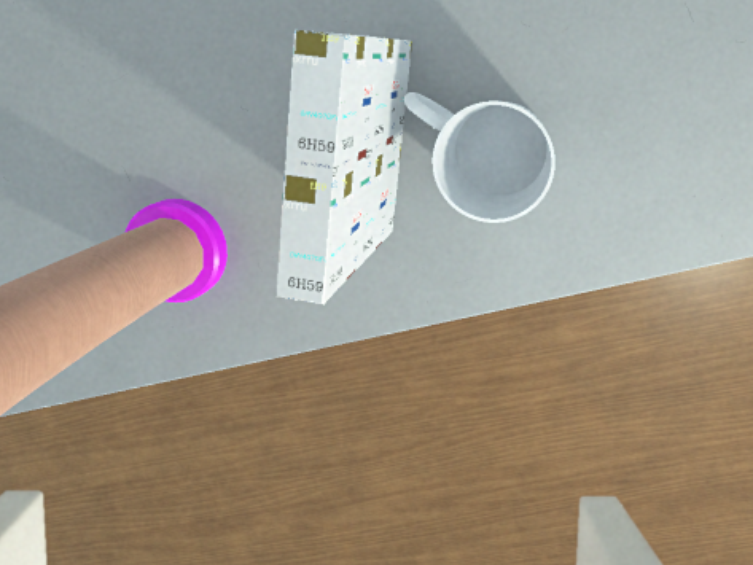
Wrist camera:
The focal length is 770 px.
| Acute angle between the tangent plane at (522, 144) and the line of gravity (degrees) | 90° |
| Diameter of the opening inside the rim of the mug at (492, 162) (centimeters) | 8 centimeters |
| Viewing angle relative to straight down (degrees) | 21° |
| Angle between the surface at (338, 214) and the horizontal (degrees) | 89° |
